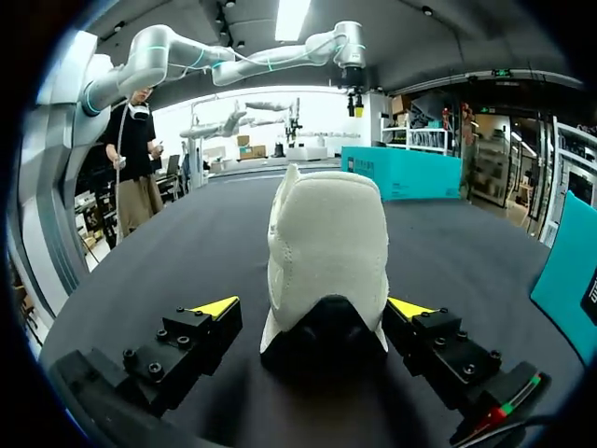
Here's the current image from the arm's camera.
How far into the scene is the spot at (285,321), counting from the camera? (in metres)

0.09 metres

How far into the scene is the spot at (194,248), counting from the camera? (in metres)

0.27 metres

How far into the scene is the spot at (420,109), counting from the camera? (in metres)

2.70 metres

How far into the scene is the spot at (455,93), counting from the camera? (in metres)

2.01 metres

How far into the scene is the spot at (261,323), counting from the camera? (in metres)

0.15 metres

How far into the scene is the spot at (290,87), counting from the camera? (in metres)

3.88 metres

If you measured straight from the spot at (455,93) to the spot at (380,89) with a ruler, what would you get? (in metres)

2.62 metres

What distance separates the spot at (380,89) from the camera? (in metres)

4.07 metres

